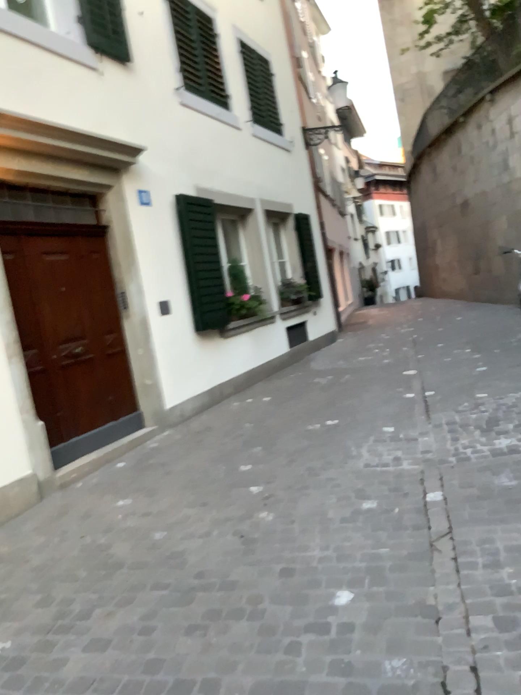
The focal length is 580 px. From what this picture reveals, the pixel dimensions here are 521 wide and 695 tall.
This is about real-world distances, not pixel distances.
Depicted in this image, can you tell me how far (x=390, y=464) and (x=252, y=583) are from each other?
5.29 feet

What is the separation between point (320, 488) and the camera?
3656mm

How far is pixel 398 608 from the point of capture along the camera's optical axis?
2.29m

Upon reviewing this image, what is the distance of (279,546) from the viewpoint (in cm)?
295

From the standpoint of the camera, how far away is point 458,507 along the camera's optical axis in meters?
3.10

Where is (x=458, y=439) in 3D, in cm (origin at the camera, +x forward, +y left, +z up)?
(414, -142, -71)

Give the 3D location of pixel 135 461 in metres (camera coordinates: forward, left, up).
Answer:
(4.62, 0.98, -0.97)

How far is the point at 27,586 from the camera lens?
9.47 feet

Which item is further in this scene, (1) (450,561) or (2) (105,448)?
(2) (105,448)

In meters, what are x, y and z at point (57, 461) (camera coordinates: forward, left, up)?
(4.61, 1.60, -0.96)

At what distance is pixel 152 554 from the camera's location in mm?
3043

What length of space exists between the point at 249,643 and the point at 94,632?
2.23ft

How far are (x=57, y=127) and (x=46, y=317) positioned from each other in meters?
1.47

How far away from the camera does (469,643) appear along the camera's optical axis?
2.05 metres

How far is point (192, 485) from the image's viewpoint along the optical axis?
13.0 ft

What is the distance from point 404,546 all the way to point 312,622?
0.71 metres

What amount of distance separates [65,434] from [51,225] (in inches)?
67.5

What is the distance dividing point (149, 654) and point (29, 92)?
13.2 ft

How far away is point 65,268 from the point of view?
4.86m
